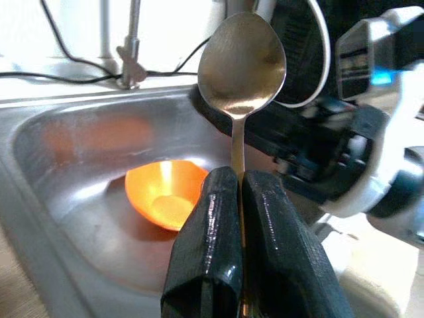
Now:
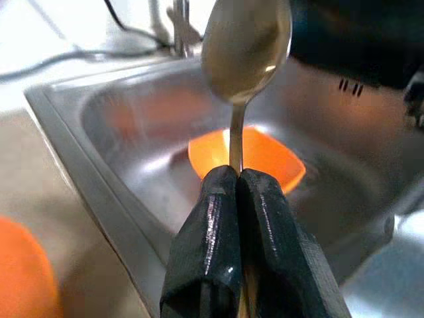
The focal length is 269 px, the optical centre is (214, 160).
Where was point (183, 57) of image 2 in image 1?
[129, 90]
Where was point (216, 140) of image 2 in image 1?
[155, 170]
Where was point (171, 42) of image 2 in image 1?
[119, 73]
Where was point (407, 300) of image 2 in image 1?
out of view
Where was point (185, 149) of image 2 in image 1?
[123, 177]
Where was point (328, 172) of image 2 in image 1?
hidden
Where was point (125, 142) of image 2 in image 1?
[59, 167]
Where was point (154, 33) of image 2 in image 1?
[101, 63]
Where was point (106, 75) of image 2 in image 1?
[45, 100]
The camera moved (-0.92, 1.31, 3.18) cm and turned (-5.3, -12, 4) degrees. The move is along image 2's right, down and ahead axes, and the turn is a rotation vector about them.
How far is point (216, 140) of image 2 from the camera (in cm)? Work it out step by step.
In image 1: (155, 170)
Lens distortion: small
With the camera's turn undone = (155, 170) rotated by (5.3, 12, -4) degrees = (212, 147)
Disparity in y = 147 − 140 = 7 px, too small to triangulate
Depth ≈ 52.0 cm
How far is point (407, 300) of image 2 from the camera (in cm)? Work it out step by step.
In image 1: out of view, so can't triangulate
Depth ≈ 14.7 cm
